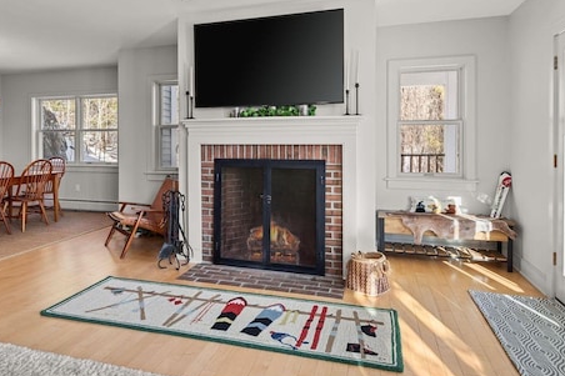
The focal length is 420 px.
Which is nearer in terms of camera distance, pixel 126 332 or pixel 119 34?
pixel 126 332

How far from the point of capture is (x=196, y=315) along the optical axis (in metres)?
2.84

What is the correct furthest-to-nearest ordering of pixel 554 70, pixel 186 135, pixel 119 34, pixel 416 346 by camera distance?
pixel 119 34, pixel 186 135, pixel 554 70, pixel 416 346

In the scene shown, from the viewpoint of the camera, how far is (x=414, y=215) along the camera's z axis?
4.29m

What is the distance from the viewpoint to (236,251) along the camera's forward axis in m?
4.05

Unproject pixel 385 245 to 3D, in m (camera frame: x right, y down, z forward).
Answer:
(1.10, 0.62, 4.69)

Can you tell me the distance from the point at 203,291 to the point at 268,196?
1.05 m

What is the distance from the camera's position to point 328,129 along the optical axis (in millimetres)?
3704

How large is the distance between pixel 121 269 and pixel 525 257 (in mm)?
3695

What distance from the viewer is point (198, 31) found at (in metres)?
4.03

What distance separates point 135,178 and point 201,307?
337 centimetres

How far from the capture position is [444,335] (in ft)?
8.80

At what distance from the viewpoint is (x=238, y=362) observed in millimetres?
2245

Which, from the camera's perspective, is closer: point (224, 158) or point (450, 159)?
point (224, 158)

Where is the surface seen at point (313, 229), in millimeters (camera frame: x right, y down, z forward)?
(267, 369, 3840)

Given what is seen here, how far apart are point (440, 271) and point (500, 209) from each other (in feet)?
3.13

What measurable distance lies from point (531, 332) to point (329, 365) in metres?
1.39

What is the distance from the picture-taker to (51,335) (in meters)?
2.46

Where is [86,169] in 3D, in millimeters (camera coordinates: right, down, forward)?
(-3396, -325, 7107)

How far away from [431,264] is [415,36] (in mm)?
2387

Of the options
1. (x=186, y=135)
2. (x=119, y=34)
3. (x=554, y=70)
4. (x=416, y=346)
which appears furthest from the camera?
(x=119, y=34)

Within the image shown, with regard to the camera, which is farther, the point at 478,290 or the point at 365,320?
the point at 478,290

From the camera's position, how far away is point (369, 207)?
3779 millimetres
